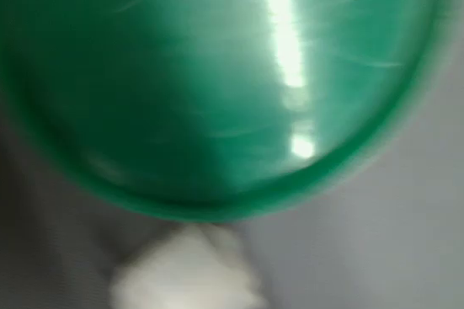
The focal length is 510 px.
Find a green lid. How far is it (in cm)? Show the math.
Location: (198, 109)
Edge pixels: (15, 109), (392, 109)
Span in the image = 392 − 15 = 377 px
Physical span ≈ 7.7 cm
Depth = focal length × physical span / span in the image = 510 × 7.7 / 377 = 10.4 cm
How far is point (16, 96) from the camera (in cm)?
10.2
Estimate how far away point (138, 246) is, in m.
0.123
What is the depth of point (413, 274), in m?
0.132
